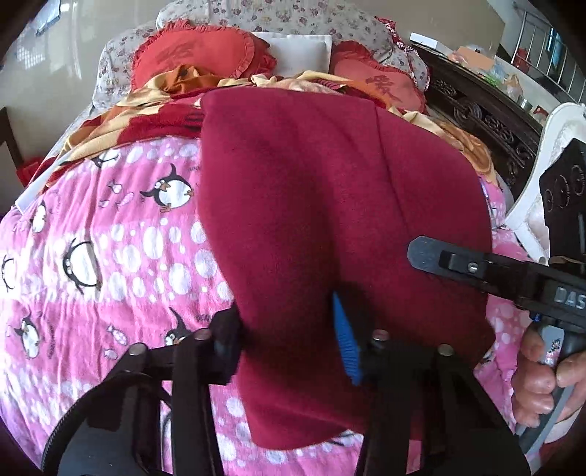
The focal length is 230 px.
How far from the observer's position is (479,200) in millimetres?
100

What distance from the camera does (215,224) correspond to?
0.106 meters

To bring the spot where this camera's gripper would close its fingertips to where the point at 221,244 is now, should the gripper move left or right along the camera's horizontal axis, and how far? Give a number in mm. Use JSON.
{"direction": "left", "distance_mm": 32}

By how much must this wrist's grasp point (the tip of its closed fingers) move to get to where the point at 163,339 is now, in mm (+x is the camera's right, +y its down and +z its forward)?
(-97, 42, 11)

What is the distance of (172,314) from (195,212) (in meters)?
0.081

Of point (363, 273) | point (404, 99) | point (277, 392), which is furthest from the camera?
point (404, 99)

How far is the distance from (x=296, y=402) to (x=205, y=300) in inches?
3.86

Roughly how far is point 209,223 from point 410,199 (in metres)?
0.110

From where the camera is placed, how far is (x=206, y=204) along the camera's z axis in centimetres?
11.0

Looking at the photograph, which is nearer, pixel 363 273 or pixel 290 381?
pixel 290 381

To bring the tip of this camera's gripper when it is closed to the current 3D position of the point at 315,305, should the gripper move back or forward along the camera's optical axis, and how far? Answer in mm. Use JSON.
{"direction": "back", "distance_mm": 29}

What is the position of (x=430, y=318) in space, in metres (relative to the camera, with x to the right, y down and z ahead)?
(0.081, 0.046, 0.106)

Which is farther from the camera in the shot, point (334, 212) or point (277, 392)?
point (334, 212)

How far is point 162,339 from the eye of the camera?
5.56 inches

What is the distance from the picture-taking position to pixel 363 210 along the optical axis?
11.5 cm

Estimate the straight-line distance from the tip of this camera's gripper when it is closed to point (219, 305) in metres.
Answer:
0.058

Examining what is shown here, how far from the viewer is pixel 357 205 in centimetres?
11.6

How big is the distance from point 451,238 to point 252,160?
118mm

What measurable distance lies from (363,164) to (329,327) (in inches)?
3.54

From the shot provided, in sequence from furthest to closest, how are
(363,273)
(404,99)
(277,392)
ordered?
(404,99) > (363,273) > (277,392)

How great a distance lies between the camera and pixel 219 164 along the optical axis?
11.1 cm

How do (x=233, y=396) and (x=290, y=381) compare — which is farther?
(x=233, y=396)

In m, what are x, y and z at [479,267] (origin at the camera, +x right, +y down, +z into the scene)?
(0.093, 0.014, 0.081)

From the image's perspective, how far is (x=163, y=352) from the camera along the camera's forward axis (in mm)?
67

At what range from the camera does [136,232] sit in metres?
0.148

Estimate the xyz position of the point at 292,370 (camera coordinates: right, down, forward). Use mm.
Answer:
(1, 62, 94)

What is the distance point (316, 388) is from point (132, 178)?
22.3 cm
